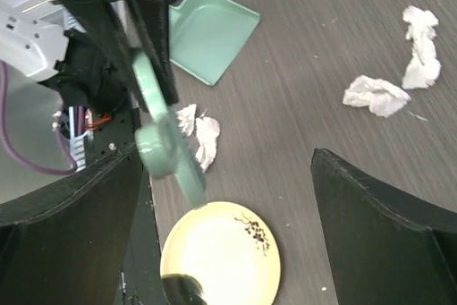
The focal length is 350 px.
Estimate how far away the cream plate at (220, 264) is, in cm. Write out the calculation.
Real size ≈ 15.1 cm
Edges: (161, 263), (280, 263)
Apparent size = 280 - 161 = 119 px
Distance from the camera = focal length × real size / apparent size = 350 × 15.1 / 119 = 44.4 cm
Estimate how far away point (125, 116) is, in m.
0.554
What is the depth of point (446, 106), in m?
0.436
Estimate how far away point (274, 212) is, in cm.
44.4
